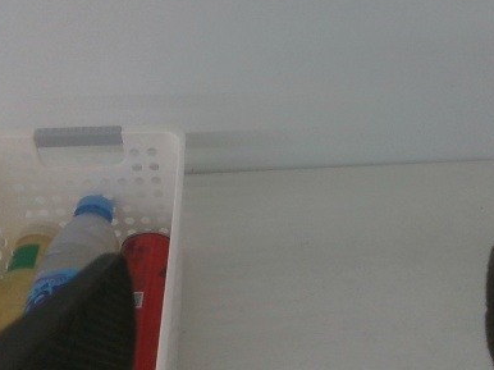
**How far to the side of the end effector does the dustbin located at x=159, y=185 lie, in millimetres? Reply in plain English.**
127 millimetres left, approximately.

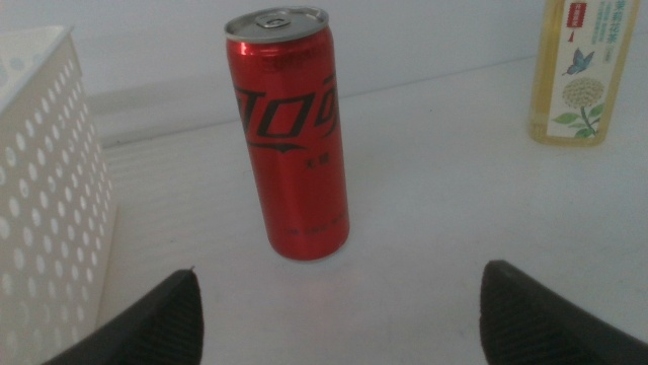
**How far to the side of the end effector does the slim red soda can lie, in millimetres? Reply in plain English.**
20 millimetres left, approximately.

